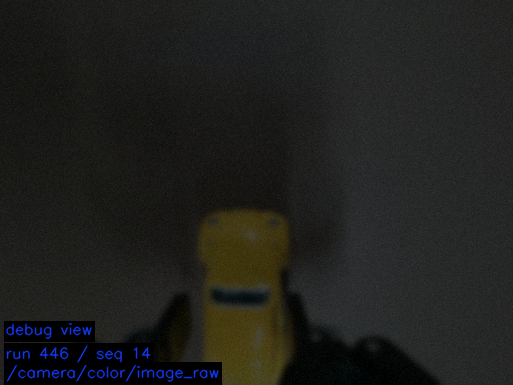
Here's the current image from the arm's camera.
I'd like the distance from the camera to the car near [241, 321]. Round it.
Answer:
13 cm.
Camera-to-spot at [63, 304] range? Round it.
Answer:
Depth: 19 cm.
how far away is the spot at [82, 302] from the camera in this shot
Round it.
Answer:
I'd estimate 19 cm.
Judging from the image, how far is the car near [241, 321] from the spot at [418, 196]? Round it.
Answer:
My estimate is 11 cm.
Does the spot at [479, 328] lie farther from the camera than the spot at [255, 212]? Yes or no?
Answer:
yes
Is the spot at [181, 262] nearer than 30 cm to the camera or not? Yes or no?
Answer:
yes
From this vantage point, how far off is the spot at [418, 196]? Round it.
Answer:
17 cm, roughly.
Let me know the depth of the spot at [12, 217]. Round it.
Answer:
Maybe 18 cm.
